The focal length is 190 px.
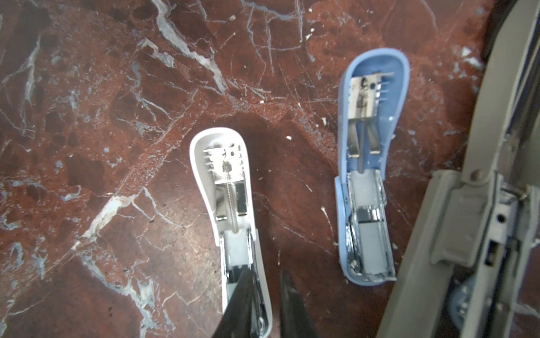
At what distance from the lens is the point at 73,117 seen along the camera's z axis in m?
0.145

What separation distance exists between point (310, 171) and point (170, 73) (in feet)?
0.403

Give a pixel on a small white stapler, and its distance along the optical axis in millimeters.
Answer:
(225, 181), 102 millimeters

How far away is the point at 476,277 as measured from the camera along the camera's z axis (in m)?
0.083

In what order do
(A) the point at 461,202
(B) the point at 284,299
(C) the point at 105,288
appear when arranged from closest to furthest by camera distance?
(B) the point at 284,299, (A) the point at 461,202, (C) the point at 105,288

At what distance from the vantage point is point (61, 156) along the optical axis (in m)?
0.141

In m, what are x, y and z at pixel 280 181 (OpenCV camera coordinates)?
(0.011, 0.007, 0.124)

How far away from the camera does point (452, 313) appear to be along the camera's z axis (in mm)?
87

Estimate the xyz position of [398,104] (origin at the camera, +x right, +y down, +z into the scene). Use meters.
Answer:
(0.062, -0.028, 0.087)

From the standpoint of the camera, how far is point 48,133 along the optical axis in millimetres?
145

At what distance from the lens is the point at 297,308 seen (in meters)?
0.068

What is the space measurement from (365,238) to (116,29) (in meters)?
0.227

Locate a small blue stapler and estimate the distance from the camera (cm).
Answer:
[371,146], 10.1 cm

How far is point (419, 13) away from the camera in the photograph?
13.2 cm

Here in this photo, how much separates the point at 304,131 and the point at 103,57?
0.545 ft

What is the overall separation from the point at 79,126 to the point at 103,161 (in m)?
0.035

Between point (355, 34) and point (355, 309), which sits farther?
point (355, 34)

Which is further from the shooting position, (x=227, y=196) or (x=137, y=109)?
(x=137, y=109)

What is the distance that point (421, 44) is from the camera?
0.129 m
